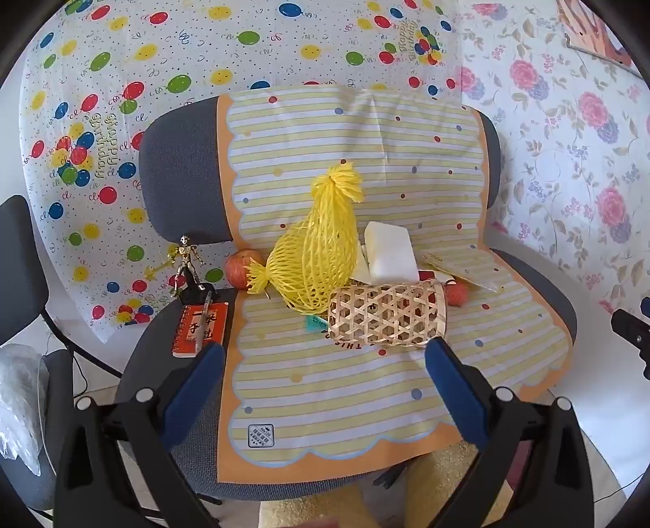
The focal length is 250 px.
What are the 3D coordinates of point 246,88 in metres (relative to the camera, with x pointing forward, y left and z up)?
(0.418, 0.170, 0.407)

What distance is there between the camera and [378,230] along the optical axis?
377 mm

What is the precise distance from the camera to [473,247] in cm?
54.5

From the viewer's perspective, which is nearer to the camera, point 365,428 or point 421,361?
point 365,428

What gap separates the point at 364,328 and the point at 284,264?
15.2cm

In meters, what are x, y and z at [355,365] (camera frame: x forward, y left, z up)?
(0.296, -0.039, -0.113)

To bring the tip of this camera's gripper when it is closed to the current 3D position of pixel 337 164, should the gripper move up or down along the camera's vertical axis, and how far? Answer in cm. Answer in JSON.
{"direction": "up", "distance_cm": 22.1}

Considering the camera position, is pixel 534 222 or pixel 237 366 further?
pixel 534 222

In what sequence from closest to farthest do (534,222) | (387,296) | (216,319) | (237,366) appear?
(387,296)
(237,366)
(216,319)
(534,222)

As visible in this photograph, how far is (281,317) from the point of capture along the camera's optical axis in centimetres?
38.3

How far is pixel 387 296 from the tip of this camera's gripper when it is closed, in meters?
0.165

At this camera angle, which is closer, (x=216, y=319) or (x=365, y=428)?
(x=365, y=428)

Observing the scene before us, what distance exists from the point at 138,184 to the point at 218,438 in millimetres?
526

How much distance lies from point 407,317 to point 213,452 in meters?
0.266

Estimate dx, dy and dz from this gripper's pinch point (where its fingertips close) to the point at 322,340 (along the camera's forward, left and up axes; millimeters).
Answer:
(204, 2, -56)

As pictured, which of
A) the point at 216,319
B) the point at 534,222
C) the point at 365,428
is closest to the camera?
the point at 365,428

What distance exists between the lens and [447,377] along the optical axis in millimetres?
84

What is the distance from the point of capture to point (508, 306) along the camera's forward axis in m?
0.366

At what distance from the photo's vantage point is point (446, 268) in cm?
48.0

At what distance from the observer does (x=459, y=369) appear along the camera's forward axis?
78 mm

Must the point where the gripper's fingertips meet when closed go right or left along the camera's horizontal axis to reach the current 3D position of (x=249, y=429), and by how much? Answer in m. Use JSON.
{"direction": "left", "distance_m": 0.083}

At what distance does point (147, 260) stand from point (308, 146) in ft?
1.576

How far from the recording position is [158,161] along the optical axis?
347 mm

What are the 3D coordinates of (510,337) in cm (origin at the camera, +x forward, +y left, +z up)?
(31.0, -29.6, -10.1)

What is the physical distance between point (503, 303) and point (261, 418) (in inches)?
17.21

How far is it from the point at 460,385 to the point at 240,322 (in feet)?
1.167

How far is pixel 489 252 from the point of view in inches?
20.32
